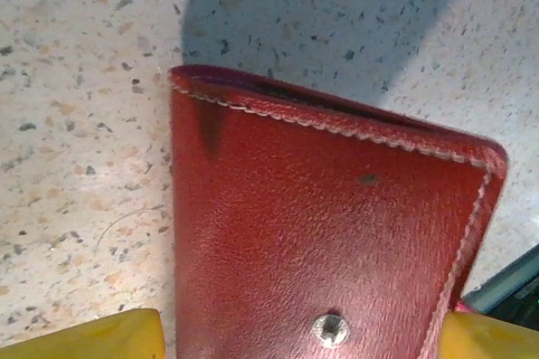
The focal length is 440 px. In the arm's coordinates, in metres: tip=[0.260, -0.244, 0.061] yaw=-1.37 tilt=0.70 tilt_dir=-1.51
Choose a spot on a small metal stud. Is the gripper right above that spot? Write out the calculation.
Small metal stud: at (328, 329)
Where the gripper would land: (255, 288)
Error right in the picture ~ 0.011 m
Error up in the picture ~ -0.010 m
Picture right, in the arm's axes = (cos(yaw), sin(yaw)) = (cos(-1.37), sin(-1.37)) = (0.199, -0.980)
Picture up, in the arm's axes = (-sin(yaw), cos(yaw)) = (0.980, 0.199)
Move = error right * picture right + error up * picture up = 0.011 * (0.199, -0.980) + (-0.010) * (0.980, 0.199) = (-0.008, -0.013) m
New position = tip + move = (0.260, -0.244) + (-0.008, -0.013) = (0.252, -0.257) m
Length of the move = sqrt((-0.008)**2 + (-0.013)**2) = 0.015 m
Lined up (within 0.02 m)? 0.015 < 0.02, so yes
